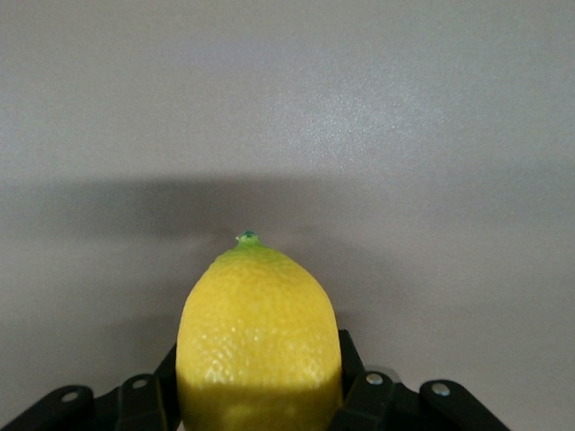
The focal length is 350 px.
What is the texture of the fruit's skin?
Bumpy and dimpled
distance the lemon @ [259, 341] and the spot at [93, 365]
114 mm
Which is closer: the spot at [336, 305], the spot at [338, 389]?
the spot at [338, 389]
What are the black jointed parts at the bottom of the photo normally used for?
They are used for gripping and holding objects.
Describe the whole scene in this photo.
A yellow lemon with a green tip sits between the black jaws of a gripper at the bottom of the view. Behind it is a plain grey surface with soft shadows and a faint patch of glare.
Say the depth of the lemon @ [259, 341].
116 mm
